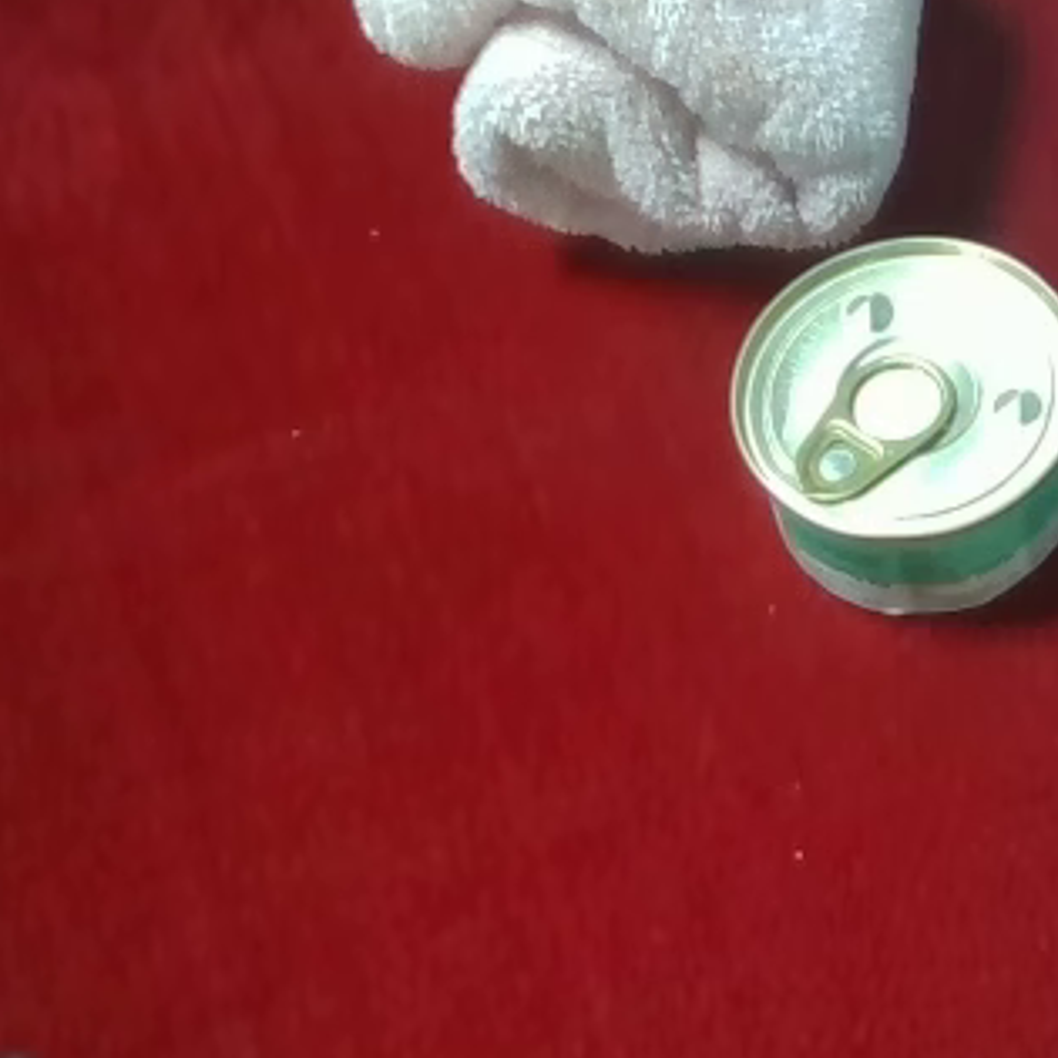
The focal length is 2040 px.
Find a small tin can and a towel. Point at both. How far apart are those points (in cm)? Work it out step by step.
Small tin can: at (915, 381), depth: about 38.7 cm
Towel: at (690, 45), depth: about 38.0 cm
Difference in the image plane: about 7.4 cm
Depth difference = 38.7 - 38.0 = 0.7 cm
Straight-line distance = sqrt(difference in the image plane^2 + depth difference^2) = sqrt(7.4^2 + 0.7^2) = 7.4 cm
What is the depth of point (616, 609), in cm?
42.4
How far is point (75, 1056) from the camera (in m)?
0.40
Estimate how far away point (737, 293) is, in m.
0.45
